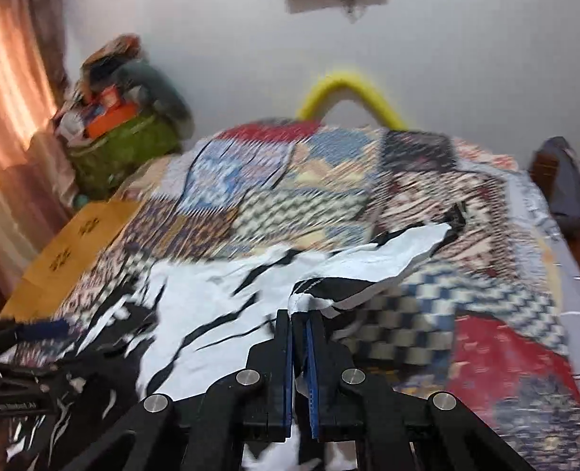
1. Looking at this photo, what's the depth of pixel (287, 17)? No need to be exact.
102 centimetres.
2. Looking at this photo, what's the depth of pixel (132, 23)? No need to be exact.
118 centimetres.
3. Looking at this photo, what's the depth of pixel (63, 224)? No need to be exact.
137 centimetres.
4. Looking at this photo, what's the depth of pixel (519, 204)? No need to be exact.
37 centimetres.
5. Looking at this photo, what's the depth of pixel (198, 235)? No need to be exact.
52 centimetres.
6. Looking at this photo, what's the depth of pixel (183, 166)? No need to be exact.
64 centimetres.
